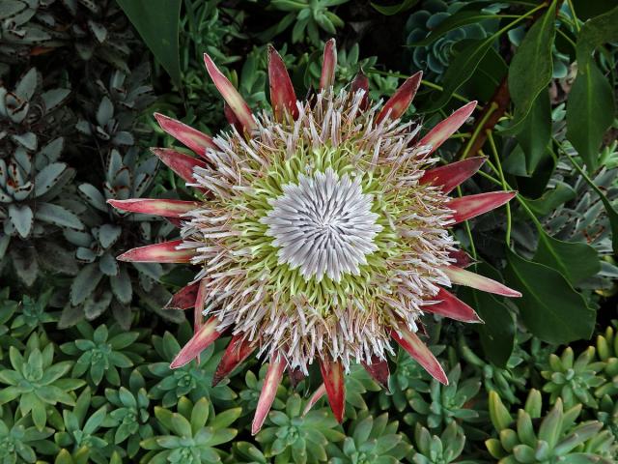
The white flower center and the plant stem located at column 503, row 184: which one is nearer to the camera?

white flower center

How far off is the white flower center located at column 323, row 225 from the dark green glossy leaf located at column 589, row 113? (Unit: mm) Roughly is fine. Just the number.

162

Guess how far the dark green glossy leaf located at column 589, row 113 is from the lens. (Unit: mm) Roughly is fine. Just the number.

460

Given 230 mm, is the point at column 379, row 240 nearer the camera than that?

Nope.

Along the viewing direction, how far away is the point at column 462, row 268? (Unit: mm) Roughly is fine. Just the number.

421

